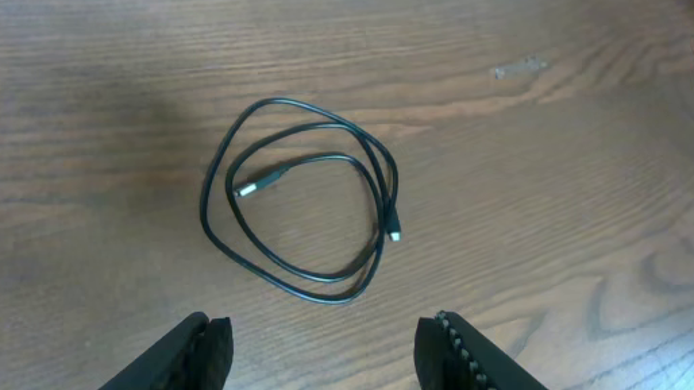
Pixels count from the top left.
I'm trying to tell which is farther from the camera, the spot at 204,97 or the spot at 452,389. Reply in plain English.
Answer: The spot at 204,97 is the farther one.
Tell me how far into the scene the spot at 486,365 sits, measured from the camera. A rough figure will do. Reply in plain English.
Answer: Roughly 3 in.
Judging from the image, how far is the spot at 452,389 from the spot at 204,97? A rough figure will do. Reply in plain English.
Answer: Roughly 12 in in a straight line.
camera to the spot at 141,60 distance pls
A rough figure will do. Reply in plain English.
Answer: 13 in, roughly.
